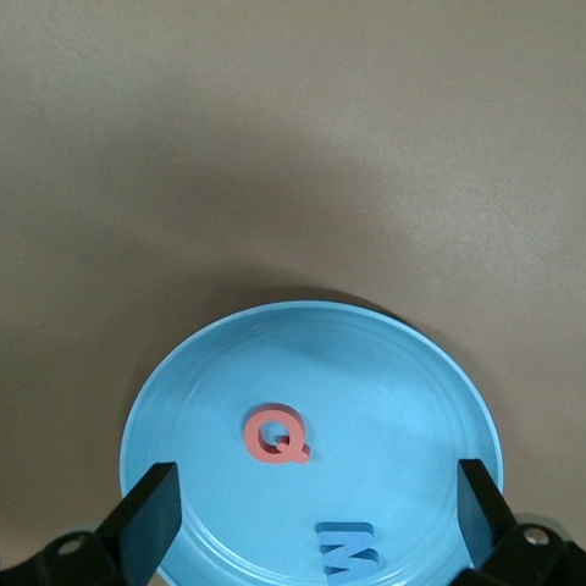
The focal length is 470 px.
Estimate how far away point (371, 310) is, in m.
0.223
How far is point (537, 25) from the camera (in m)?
0.220
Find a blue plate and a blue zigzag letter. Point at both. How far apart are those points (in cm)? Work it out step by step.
Blue plate: pixel (390, 409), depth ~ 25.4 cm
Blue zigzag letter: pixel (346, 542), depth ~ 26.5 cm
Gap across the image ~ 8.2 cm
Depth gap = 26.5 - 25.4 = 1.1 cm
Total distance = sqrt(gap across the image**2 + depth gap**2) = sqrt(8.2**2 + 1.1**2) = 8.3 cm
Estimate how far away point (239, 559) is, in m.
0.270
